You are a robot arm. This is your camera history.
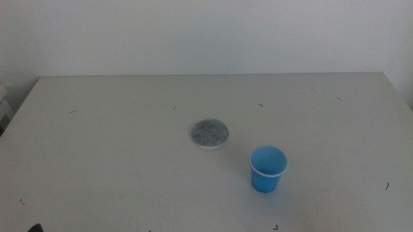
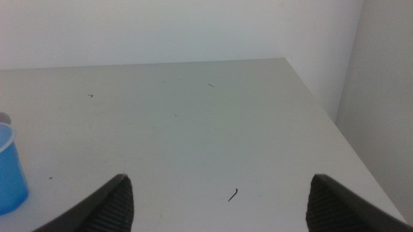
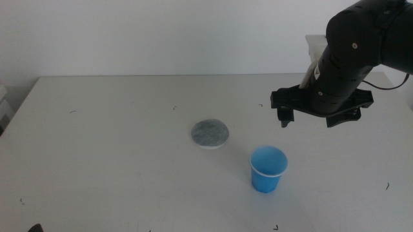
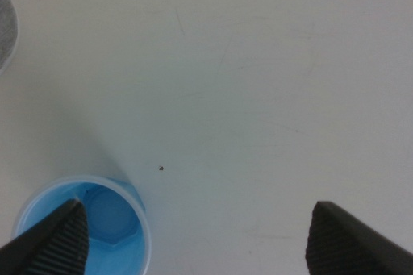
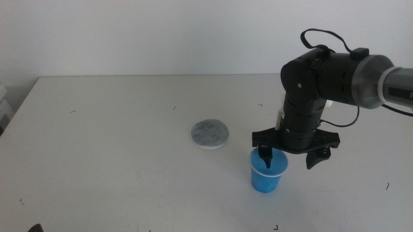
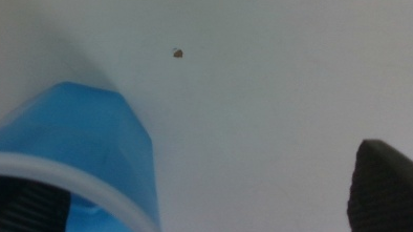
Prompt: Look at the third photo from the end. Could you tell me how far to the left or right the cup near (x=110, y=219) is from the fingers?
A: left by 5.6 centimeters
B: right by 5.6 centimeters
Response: A

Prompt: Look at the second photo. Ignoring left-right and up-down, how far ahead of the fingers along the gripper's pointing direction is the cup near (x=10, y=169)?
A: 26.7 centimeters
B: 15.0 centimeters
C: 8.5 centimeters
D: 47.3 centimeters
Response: B

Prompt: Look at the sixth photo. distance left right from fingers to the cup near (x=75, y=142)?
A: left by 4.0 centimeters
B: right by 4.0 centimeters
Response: A

